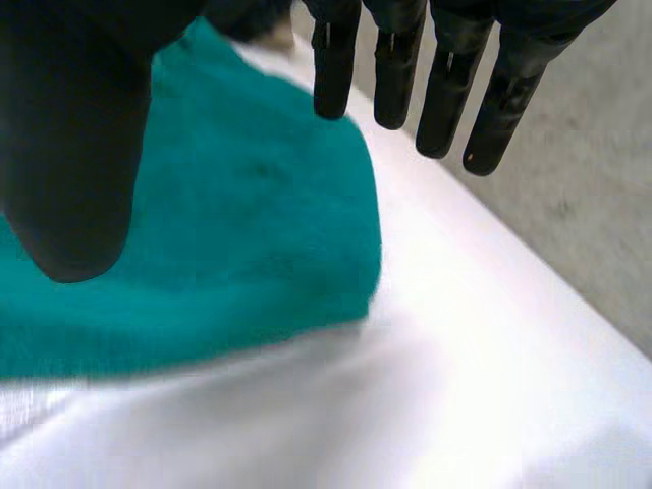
**Question:** In three-dimensional space, how far apart are the point at x=169, y=406 and the point at x=37, y=434? (in meters) Number only.
**Answer:** 0.050

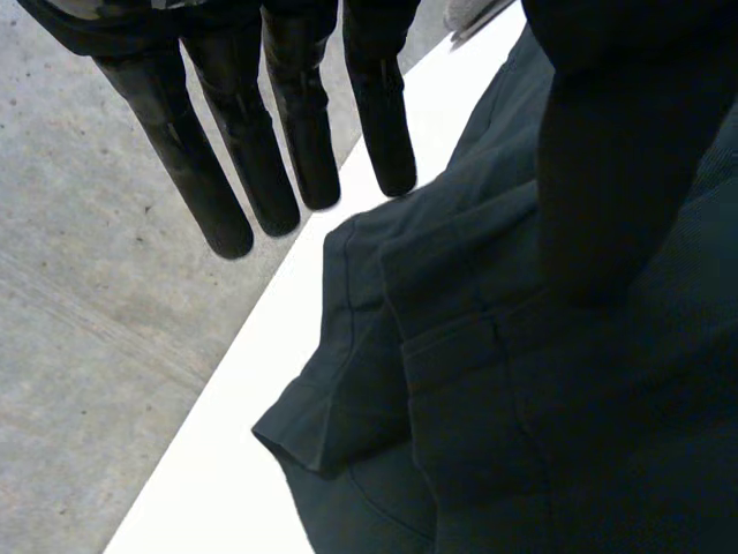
**Question:** In three-dimensional space, how far apart are the point at x=110, y=444 and the point at x=201, y=513? (in meters) Number only.
**Answer:** 0.206

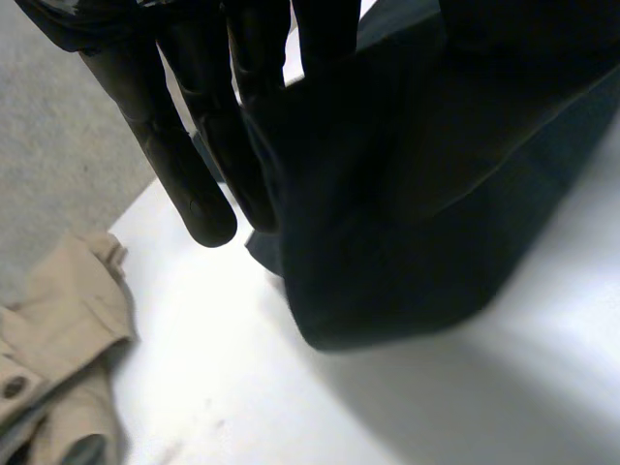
**Question:** In three-dimensional space, how far apart are the point at x=129, y=289 and the point at x=27, y=77? (in meters) Number only.
**Answer:** 0.415

